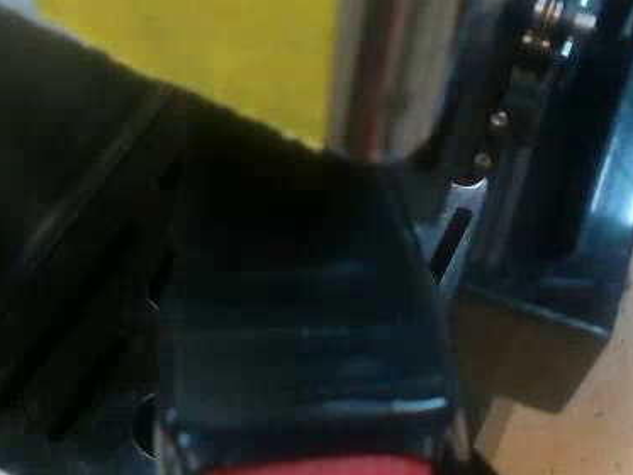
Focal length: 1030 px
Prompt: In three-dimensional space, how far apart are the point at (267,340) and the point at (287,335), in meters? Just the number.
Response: 0.002

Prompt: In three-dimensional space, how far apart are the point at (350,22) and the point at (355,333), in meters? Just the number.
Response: 0.033

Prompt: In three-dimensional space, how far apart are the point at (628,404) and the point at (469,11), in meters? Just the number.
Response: 0.281

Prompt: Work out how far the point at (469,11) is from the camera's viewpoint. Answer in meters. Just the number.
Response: 0.068

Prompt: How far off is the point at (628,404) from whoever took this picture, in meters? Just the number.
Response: 0.326

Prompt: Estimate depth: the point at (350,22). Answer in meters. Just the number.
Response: 0.065

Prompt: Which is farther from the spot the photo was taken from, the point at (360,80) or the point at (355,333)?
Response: point at (355,333)

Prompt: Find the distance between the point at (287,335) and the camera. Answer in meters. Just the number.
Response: 0.088

